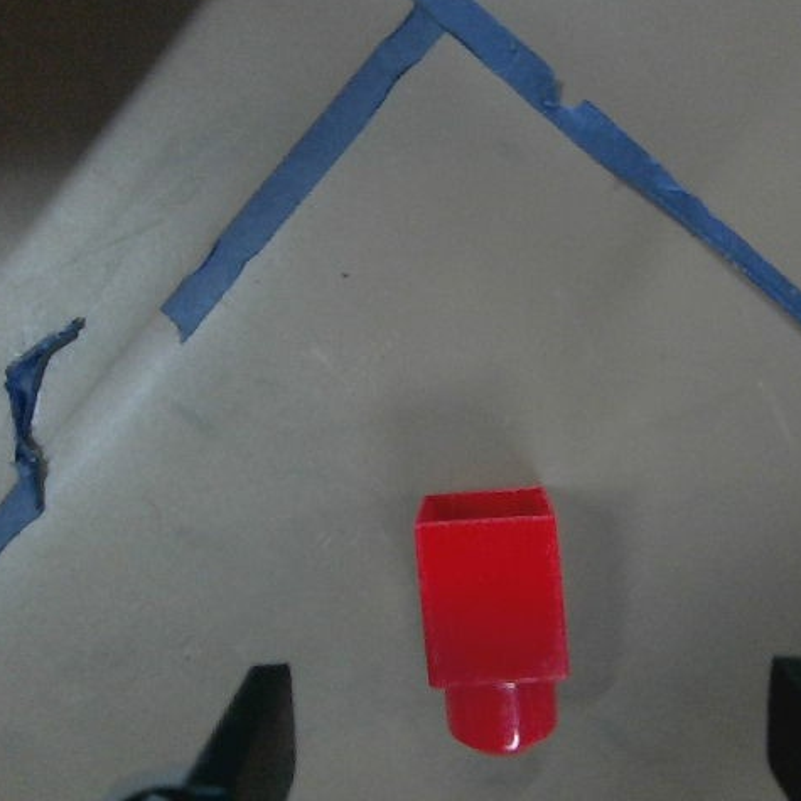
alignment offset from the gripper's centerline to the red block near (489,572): left by 0.8 cm; up by 2.0 cm
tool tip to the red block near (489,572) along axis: 1.0 cm
